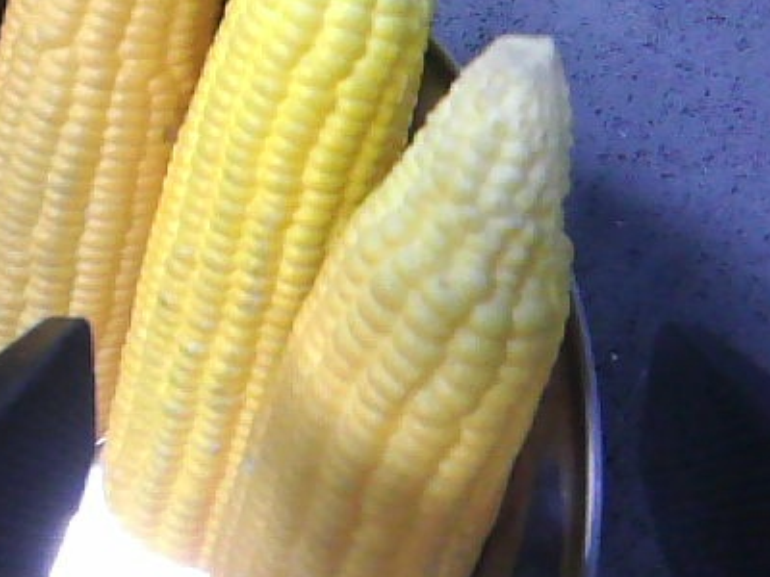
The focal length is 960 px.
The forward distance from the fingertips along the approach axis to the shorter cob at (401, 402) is 3.2 cm.
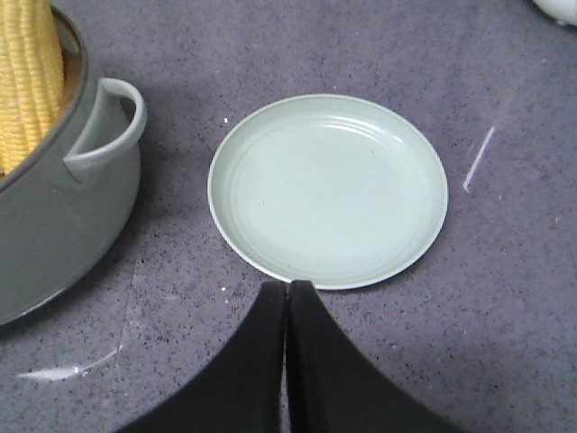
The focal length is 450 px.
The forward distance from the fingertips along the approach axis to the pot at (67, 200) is 16.5 cm.
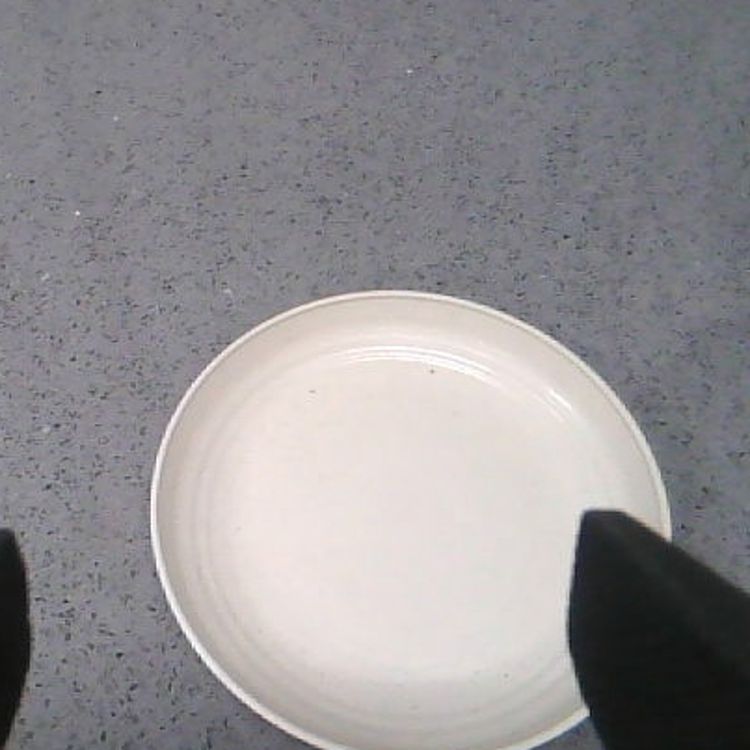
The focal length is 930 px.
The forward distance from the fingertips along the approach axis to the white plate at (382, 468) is 23.6 cm.
